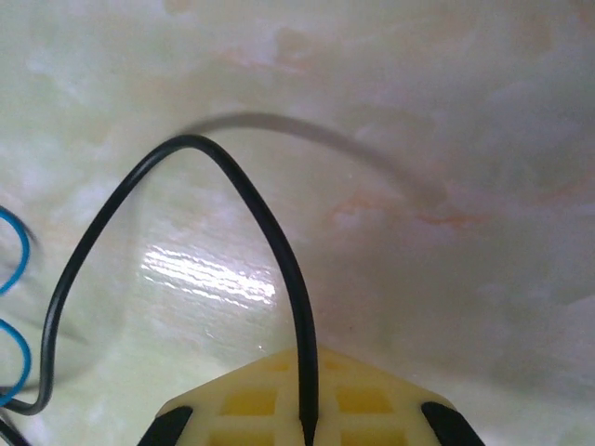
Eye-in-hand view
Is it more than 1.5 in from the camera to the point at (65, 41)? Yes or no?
yes
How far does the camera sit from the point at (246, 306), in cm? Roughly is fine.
Looks like 10 cm.
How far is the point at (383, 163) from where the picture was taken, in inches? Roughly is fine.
The depth is 3 in.
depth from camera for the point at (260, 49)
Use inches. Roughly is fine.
It's 3 in away.
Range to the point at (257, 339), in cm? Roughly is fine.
Maybe 10 cm.
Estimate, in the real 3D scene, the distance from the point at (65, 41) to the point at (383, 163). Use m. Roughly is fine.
~0.09 m
